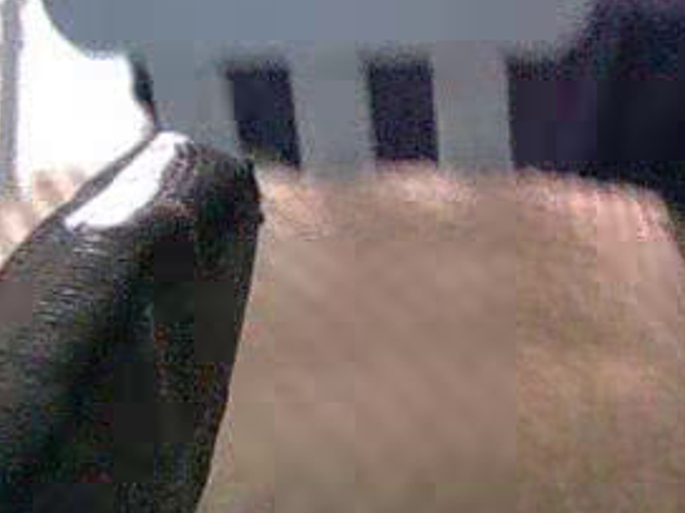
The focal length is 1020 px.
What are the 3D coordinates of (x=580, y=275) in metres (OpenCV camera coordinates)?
(0.130, 0.011, 0.554)

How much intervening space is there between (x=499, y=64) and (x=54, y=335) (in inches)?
22.71

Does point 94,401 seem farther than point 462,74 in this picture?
No

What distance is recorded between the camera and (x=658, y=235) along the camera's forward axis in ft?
1.943

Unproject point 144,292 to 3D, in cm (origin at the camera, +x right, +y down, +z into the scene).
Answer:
(-1.4, 0.2, 7.8)

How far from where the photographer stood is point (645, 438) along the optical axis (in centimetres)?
47.9

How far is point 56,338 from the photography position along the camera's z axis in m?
0.070

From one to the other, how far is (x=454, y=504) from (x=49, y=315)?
421mm

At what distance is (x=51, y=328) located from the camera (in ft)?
0.230

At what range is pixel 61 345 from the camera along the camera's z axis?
0.228ft

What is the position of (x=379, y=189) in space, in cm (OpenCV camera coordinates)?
(2.3, -4.0, 62.2)

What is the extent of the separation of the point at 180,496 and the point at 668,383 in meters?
0.449

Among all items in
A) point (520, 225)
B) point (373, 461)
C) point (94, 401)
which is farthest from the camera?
point (520, 225)

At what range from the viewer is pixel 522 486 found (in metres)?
0.472

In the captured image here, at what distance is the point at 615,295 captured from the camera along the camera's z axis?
543 millimetres

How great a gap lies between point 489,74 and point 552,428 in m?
0.241

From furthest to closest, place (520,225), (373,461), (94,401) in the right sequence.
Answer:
(520,225) > (373,461) > (94,401)

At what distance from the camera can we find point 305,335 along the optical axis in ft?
1.755

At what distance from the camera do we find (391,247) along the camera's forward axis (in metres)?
0.575

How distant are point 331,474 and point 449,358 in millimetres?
79

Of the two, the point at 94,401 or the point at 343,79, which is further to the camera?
the point at 343,79

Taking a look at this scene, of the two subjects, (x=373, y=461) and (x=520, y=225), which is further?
(x=520, y=225)
